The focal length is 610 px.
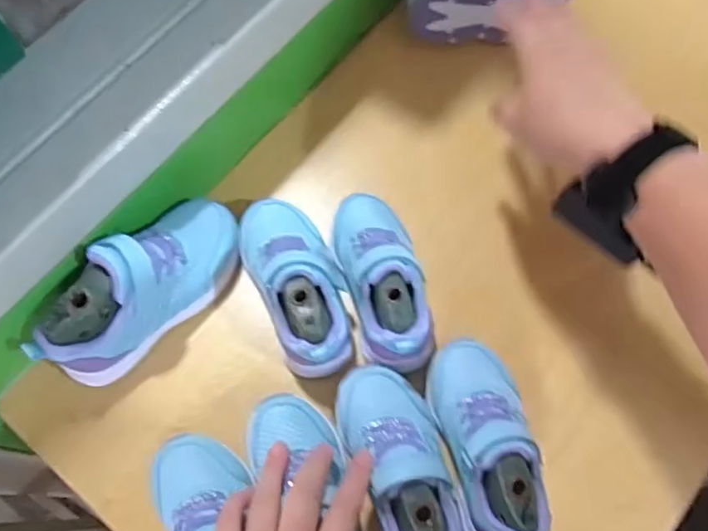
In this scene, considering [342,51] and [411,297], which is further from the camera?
[342,51]

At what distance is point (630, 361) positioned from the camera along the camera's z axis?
501 mm

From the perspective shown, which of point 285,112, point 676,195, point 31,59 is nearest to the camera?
point 676,195

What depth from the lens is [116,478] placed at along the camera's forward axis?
46.4 centimetres

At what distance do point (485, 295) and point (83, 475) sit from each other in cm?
36.1

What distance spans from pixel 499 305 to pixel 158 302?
287 millimetres

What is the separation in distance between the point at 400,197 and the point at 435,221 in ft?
0.134

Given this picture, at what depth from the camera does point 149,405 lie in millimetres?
492

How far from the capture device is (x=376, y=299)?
46.0cm

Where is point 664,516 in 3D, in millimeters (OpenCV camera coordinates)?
(234, 189, 453)

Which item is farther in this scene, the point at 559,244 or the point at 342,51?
the point at 342,51

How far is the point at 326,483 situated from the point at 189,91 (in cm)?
30.3

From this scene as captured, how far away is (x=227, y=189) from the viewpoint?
55.6cm

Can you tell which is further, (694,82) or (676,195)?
(694,82)

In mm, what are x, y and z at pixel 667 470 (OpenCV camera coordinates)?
(242, 158, 466)

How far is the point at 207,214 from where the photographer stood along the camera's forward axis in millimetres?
509

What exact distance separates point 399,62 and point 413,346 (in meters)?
0.312

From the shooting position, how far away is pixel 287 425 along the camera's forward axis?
44.9cm

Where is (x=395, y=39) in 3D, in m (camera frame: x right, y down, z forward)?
(0.042, -0.227, 0.617)

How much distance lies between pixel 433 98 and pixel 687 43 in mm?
251

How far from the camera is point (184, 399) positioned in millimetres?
497

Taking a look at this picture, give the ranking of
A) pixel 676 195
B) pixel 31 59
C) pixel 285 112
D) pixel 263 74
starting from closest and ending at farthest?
pixel 676 195, pixel 31 59, pixel 263 74, pixel 285 112

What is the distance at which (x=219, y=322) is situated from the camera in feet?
1.695
